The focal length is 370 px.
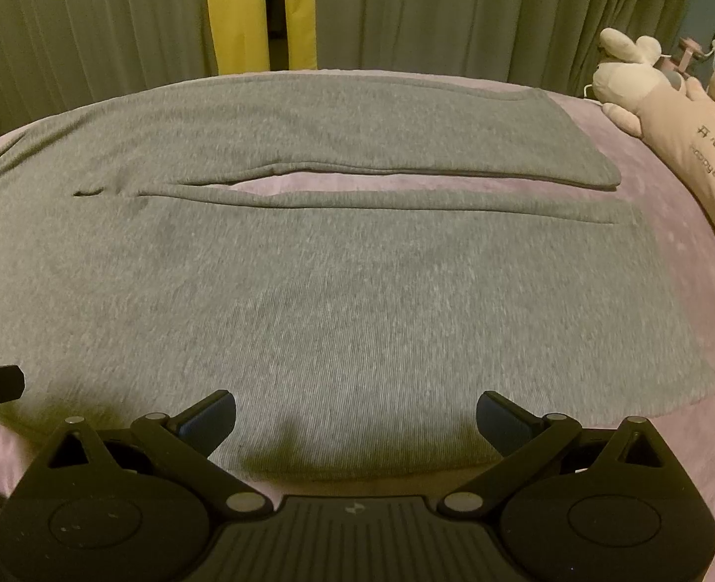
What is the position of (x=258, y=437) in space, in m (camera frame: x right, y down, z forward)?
(-0.058, 0.085, 0.197)

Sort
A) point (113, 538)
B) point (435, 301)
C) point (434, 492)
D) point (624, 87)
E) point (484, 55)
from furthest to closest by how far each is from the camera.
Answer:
point (484, 55), point (624, 87), point (435, 301), point (434, 492), point (113, 538)

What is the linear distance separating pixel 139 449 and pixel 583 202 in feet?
1.397

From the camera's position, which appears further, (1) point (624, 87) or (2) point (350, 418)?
(1) point (624, 87)

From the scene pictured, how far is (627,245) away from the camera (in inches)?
12.41

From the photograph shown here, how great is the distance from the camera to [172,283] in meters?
0.253

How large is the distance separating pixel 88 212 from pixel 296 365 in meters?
0.250

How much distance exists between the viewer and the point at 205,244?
0.276 m

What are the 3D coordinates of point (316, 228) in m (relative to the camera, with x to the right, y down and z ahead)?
(-0.032, -0.050, 0.291)

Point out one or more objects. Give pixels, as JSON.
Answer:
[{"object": "purple bed", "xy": [672, 210]}]

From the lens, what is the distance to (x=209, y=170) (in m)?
0.316

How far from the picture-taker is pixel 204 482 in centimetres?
6.1

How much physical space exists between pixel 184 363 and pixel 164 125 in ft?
0.981

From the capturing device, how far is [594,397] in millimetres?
221

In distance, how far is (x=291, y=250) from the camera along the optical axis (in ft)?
0.907

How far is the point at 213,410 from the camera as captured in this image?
0.364 ft

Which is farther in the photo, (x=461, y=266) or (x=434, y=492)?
(x=461, y=266)

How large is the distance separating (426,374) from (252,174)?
232mm
